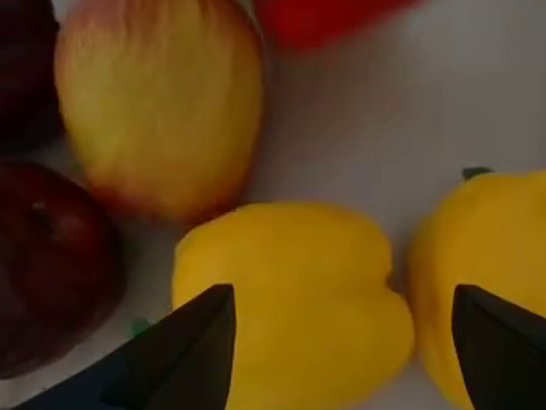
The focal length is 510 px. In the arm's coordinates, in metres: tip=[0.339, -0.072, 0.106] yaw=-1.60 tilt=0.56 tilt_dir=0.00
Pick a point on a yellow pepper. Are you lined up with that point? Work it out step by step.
Yellow pepper: pixel (287, 311)
Where the gripper would land: (340, 318)
Error right in the picture ≈ -0.015 m
Error up in the picture ≈ 0.003 m
Picture right, in the arm's axes = (cos(yaw), sin(yaw)) = (cos(-1.60), sin(-1.60)) = (-0.029, -1.000)
Picture up, in the arm's axes = (-sin(yaw), cos(yaw)) = (1.000, -0.029)
Move = error right · picture right + error up · picture up = -0.015 · (-0.029, -1.000) + 0.003 · (1.000, -0.029) = (0.003, 0.015) m
New position = tip + move = (0.339, -0.072) + (0.003, 0.015) = (0.342, -0.057) m
Length of the move = √(0.003² + 0.015²) = 0.015 m
Lined up (within 0.02 m)? 0.015 < 0.02, so yes
